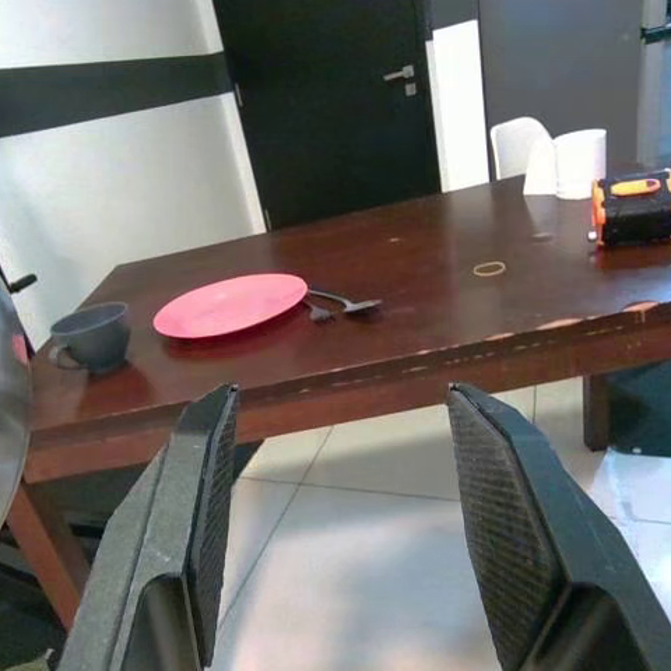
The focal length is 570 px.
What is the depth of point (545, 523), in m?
0.071
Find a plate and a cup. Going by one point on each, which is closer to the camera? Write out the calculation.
Plate: pixel (235, 304), depth ≈ 78.7 cm
Cup: pixel (90, 336), depth ≈ 63.7 cm
Compare the depths: 63.7 < 78.7
Closer: cup
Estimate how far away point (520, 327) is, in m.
0.528
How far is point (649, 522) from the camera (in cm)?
111.1
